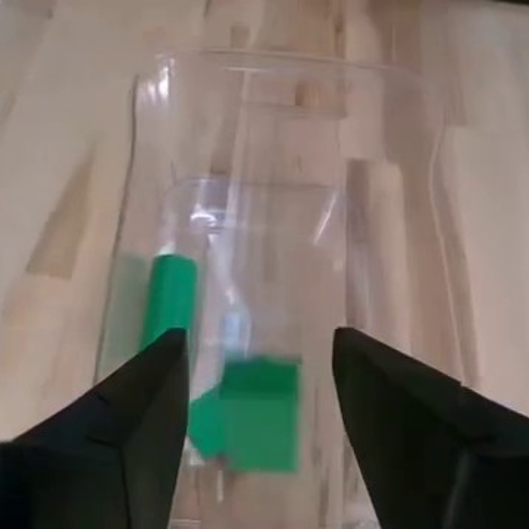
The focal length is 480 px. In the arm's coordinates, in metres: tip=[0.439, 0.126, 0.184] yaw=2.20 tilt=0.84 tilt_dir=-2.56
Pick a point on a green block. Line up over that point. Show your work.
Green block: at (250, 416)
Spot straight below the gripper: (224, 449)
Gap right in the picture ≈ 0.014 m
Gap up in the picture ≈ 0.018 m
Picture right, in the arm's axes = (cos(yaw), sin(yaw)) = (cos(2.20), sin(2.20)) = (-0.589, 0.808)
Picture up, in the arm's axes = (-sin(yaw), cos(yaw)) = (-0.808, -0.589)
Move = gap right × picture right + gap up × picture up = 0.014 × (-0.589, 0.808) + 0.018 × (-0.808, -0.589) = (-0.023, 0.001) m
Target = tip + move = (0.439, 0.126) + (-0.023, 0.001) = (0.416, 0.127) m
Length of the move = √((-0.023)² + 0.001²) = 0.023 m
Lined up before the move (within 0.02 m)? 0.023 ≥ 0.02, so no
